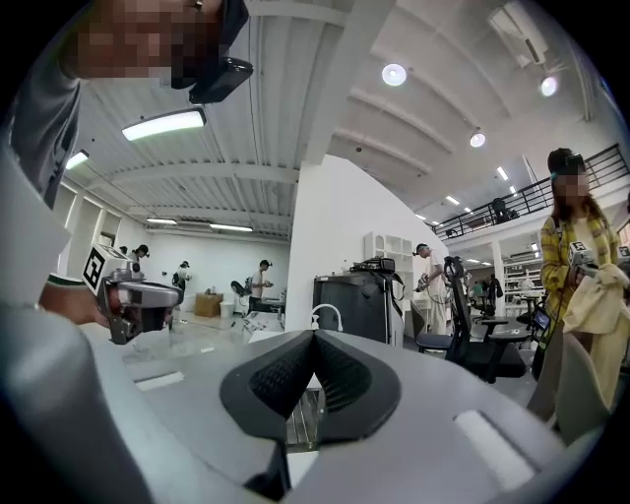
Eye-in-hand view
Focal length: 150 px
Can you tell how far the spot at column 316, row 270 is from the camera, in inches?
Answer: Estimated at 56.6 in.
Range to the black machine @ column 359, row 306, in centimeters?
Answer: Depth: 98.7 cm.
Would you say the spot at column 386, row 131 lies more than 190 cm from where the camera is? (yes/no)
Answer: yes
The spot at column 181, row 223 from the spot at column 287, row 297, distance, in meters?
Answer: The distance is about 4.765 m.
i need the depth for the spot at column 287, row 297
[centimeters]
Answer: About 133.3 cm.
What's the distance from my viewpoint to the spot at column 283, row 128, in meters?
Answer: Maybe 1.351 m.
